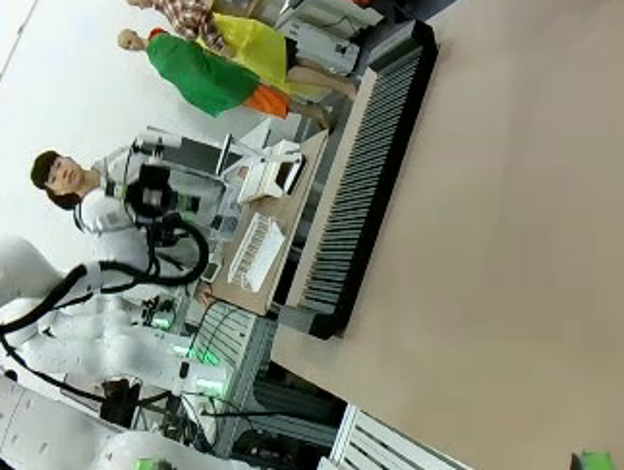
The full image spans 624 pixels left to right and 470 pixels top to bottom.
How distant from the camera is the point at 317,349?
102.8cm

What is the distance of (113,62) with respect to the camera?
5234 millimetres

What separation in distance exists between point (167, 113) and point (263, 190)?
3.18 metres

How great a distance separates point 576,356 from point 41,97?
5.24 m

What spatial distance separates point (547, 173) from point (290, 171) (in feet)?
5.75

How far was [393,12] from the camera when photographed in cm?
460.9

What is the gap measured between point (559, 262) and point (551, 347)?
2.89 inches

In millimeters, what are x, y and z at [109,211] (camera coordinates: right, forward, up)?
(-355, 1187, 43)

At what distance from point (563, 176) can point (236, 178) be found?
263.9 centimetres

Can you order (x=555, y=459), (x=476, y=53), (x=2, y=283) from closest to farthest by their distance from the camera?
(x=555, y=459), (x=476, y=53), (x=2, y=283)

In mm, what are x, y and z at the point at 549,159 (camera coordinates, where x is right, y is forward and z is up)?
(218, 614, 71)

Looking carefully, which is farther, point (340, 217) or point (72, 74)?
point (72, 74)

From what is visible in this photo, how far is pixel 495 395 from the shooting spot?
565 millimetres

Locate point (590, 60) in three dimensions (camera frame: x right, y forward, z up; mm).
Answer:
(258, 603, 165)

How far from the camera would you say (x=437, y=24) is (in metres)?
1.04

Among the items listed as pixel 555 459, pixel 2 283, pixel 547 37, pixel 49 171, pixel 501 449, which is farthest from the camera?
pixel 49 171

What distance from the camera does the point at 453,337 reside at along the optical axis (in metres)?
0.67

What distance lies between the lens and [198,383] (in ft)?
6.98

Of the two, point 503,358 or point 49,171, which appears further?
point 49,171

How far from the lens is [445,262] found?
2.425 feet

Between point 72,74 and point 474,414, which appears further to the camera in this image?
point 72,74

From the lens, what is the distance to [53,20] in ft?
16.44

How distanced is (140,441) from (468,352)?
55.6 cm
